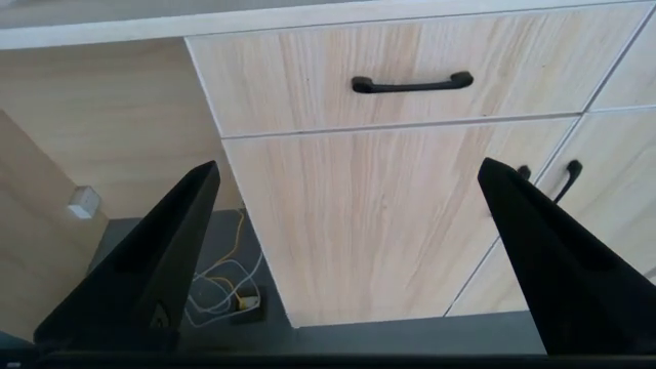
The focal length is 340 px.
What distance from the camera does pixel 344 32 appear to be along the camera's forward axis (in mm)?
308

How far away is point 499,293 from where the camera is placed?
961 mm

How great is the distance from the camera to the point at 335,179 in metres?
0.478

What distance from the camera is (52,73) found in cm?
88.6

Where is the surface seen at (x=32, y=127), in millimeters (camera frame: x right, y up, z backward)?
(-886, 185, -1014)

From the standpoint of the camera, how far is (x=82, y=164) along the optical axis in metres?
1.148

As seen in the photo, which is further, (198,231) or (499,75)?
(499,75)

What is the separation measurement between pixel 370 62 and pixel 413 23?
52 millimetres

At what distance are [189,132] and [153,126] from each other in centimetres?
10.6

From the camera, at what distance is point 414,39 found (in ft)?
1.055

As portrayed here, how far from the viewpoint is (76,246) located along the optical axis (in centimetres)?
122.3

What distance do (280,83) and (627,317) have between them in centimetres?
32.2

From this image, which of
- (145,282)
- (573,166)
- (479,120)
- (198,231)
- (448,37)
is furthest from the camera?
(573,166)

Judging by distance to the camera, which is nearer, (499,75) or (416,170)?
(499,75)

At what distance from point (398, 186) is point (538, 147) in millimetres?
202

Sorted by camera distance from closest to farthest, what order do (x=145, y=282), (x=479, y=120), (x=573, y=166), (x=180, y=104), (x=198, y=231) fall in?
(x=145, y=282)
(x=198, y=231)
(x=479, y=120)
(x=573, y=166)
(x=180, y=104)

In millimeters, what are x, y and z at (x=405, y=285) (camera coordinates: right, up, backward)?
(198, -244, -848)

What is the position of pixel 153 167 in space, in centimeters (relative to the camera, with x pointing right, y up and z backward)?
(-61.0, 7.3, -118.8)

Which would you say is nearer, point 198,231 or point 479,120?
point 198,231

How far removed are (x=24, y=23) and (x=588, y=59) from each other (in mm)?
566

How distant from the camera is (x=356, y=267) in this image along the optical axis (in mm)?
731

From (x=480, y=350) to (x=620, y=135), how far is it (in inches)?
30.66

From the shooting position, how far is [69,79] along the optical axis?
35.53 inches
